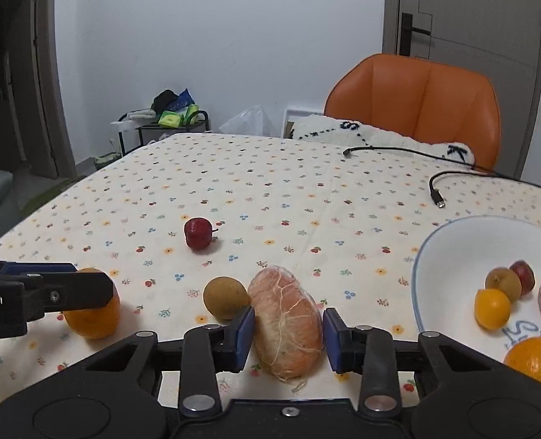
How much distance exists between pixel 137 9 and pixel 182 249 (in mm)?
2148

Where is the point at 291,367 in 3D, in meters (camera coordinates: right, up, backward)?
(0.009, -0.070, -0.135)

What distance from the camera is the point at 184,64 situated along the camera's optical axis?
5.588ft

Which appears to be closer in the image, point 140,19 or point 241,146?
point 241,146

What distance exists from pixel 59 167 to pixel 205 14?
1843 millimetres

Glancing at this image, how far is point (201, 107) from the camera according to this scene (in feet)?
5.962

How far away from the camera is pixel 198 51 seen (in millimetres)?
1636

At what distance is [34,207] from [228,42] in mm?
1852

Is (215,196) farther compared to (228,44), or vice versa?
(228,44)

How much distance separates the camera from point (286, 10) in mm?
1360

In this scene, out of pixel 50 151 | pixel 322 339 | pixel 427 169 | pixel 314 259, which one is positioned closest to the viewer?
pixel 322 339

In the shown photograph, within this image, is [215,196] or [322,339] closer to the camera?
[322,339]

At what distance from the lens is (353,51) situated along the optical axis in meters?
1.357

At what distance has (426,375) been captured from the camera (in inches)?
2.75

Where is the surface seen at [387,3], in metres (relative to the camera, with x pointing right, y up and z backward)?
(0.540, 1.063, -1.153)

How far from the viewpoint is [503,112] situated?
3.864 ft

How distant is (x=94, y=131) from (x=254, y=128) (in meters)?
1.607

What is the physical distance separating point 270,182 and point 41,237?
0.255m

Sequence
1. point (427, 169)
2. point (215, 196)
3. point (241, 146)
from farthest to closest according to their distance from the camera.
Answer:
point (241, 146) → point (427, 169) → point (215, 196)

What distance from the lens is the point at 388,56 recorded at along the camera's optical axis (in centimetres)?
74.0

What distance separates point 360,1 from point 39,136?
270.9 cm

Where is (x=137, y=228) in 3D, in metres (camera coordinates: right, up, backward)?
(-0.120, -0.007, -0.262)

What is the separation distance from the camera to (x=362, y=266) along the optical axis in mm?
211
